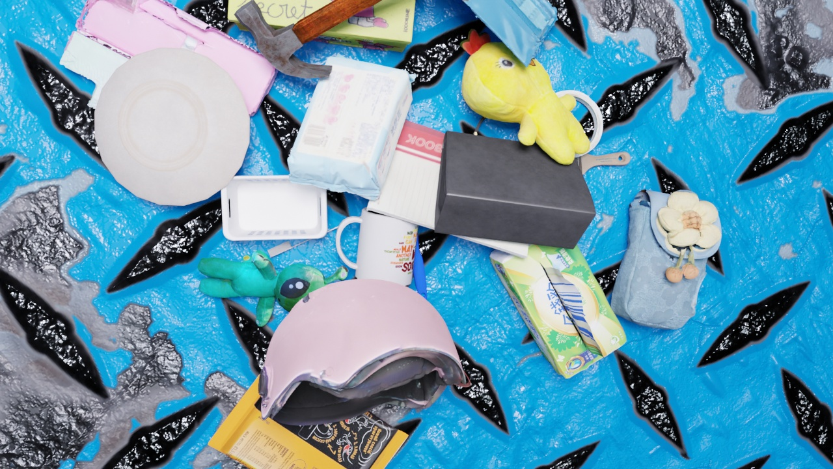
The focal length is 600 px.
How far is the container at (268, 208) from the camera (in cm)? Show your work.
Opposite edges: (221, 208), (327, 206)
True size ~ 13.6 cm
Size in pixels = sqrt((327 - 221)**2 + (208 - 206)**2) = 106 px
Distance = focal length * true size / size in pixels = 600 * 13.6 / 106 = 77.0 cm
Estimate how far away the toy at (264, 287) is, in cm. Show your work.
Opposite edges: (201, 259), (328, 283)
True size ~ 16.7 cm
Size in pixels = sqrt((328 - 201)**2 + (283 - 259)**2) = 129 px
Distance = focal length * true size / size in pixels = 600 * 16.7 / 129 = 77.7 cm
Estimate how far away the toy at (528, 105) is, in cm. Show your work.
Opposite edges: (467, 60), (594, 145)
True size ~ 19.5 cm
Size in pixels = sqrt((594 - 467)**2 + (145 - 60)**2) = 153 px
Distance = focal length * true size / size in pixels = 600 * 19.5 / 153 = 76.5 cm
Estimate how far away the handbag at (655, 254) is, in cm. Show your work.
Opposite edges: (667, 193), (641, 325)
True size ~ 18.3 cm
Size in pixels = sqrt((667 - 641)**2 + (325 - 193)**2) = 135 px
Distance = focal length * true size / size in pixels = 600 * 18.3 / 135 = 81.3 cm
